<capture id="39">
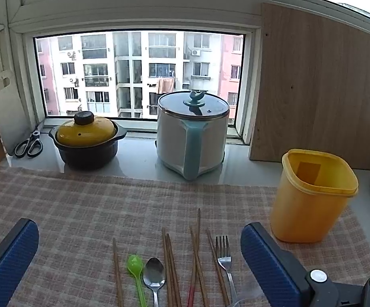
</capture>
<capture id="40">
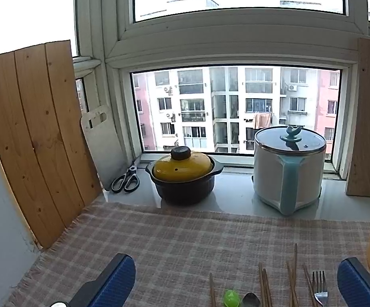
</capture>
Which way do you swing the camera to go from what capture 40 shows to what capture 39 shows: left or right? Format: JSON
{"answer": "right"}

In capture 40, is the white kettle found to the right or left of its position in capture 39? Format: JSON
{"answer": "right"}

